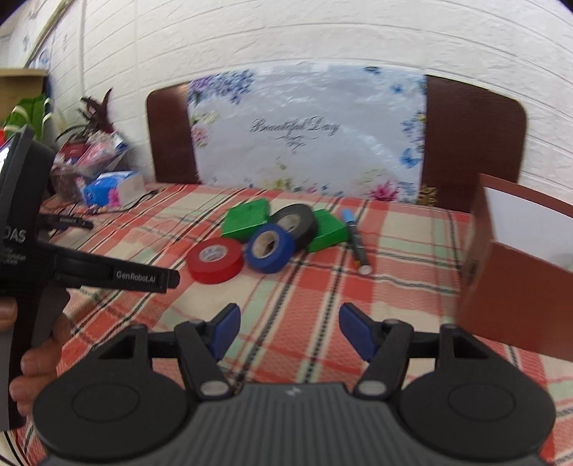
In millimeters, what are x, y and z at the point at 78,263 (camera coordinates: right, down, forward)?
(-123, 9, 117)

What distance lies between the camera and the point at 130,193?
0.503m

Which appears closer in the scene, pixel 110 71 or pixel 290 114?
pixel 290 114

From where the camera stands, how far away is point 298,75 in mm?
397

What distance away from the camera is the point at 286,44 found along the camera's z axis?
0.385 m

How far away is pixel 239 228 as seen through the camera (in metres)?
0.329

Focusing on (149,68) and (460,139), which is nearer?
(460,139)

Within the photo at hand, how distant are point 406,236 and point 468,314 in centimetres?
16.8

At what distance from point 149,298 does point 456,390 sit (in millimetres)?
297

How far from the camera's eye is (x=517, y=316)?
165 mm

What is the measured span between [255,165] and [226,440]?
1.704 feet

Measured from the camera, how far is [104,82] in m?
0.536

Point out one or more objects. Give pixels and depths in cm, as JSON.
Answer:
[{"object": "brown open box", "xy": [519, 283], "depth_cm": 15.2}, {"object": "blue tape roll", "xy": [269, 252], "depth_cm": 30.4}, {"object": "blue-capped marker", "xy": [355, 244], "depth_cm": 31.6}, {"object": "green box", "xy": [246, 219], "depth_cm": 33.8}, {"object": "tissue pack", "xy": [112, 188], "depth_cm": 46.0}, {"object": "black tape roll", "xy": [295, 224], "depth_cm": 32.3}]

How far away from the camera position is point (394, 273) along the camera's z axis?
28.6 centimetres

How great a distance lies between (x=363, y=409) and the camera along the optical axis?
0.160ft

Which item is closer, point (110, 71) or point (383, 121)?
point (383, 121)

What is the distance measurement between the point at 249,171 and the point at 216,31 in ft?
1.062

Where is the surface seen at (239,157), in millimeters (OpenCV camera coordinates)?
(-109, -184, 516)
